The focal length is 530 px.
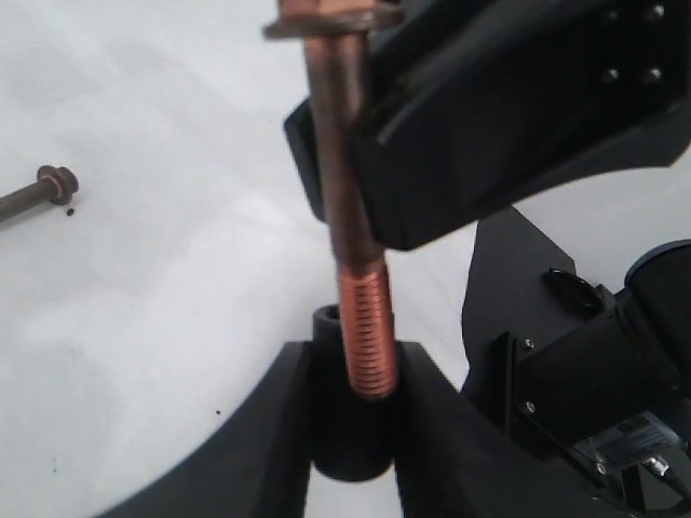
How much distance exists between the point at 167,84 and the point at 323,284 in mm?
180

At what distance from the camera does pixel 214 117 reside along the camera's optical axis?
15.17 inches

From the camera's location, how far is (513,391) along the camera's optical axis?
0.38 meters

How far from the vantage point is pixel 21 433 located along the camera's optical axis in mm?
188

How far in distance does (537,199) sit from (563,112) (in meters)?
0.61

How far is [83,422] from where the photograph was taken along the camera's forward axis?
0.664 feet

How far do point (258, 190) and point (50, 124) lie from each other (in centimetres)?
12.6

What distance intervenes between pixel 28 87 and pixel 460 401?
30.1 cm

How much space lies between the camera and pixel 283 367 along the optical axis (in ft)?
0.33

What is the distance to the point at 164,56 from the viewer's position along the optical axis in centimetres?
39.5

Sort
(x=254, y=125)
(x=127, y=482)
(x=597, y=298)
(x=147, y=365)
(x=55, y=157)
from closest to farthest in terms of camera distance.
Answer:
(x=127, y=482) → (x=147, y=365) → (x=55, y=157) → (x=254, y=125) → (x=597, y=298)

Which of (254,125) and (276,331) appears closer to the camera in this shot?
(276,331)

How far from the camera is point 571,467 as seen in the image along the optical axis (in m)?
0.37

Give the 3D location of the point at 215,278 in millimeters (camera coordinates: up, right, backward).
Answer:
(-23, -70, -287)

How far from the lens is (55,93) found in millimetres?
304

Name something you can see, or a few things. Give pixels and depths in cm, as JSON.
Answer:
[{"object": "black sleeve", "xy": [349, 448], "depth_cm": 10.4}]

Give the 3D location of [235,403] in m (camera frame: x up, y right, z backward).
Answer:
(-0.077, -0.051, -0.247)
